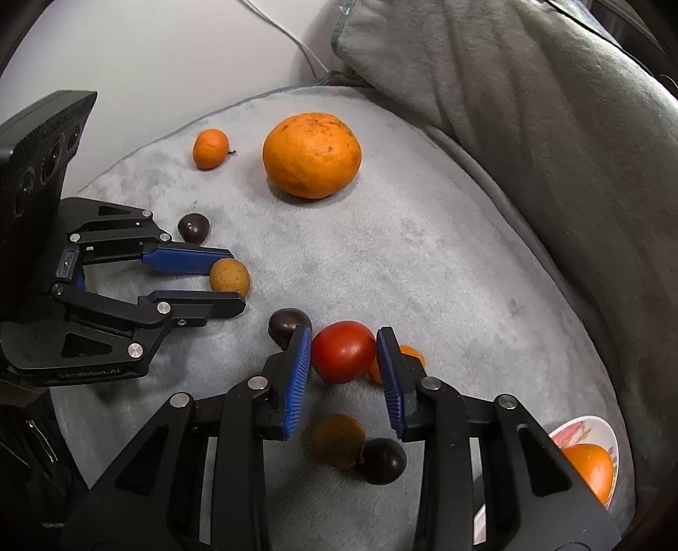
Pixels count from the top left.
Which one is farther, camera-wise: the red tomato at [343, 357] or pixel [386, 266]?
Pixel [386, 266]
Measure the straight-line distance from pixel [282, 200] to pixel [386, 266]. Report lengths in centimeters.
9.3 cm
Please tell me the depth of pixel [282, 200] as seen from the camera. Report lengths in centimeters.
19.2 cm
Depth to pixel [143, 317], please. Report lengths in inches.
3.7 in
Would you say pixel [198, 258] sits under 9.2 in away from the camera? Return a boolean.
True
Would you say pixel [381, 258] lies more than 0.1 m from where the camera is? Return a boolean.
True
